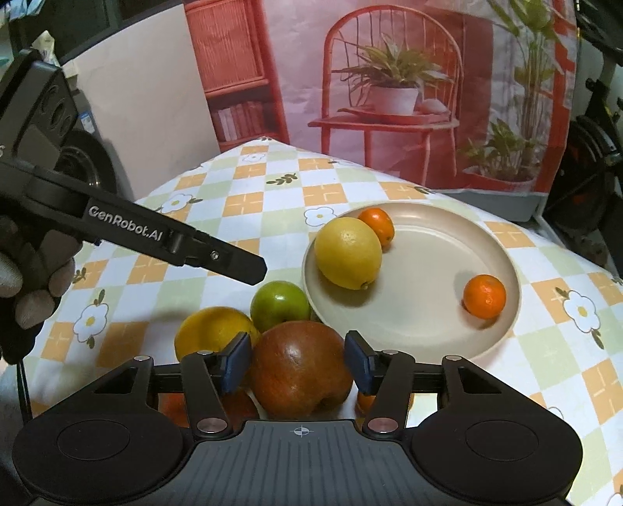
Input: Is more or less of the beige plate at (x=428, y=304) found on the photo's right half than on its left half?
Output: more
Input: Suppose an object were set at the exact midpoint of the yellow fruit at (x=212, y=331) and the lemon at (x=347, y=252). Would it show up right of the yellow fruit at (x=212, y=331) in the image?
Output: yes
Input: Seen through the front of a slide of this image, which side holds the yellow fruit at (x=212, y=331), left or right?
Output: left
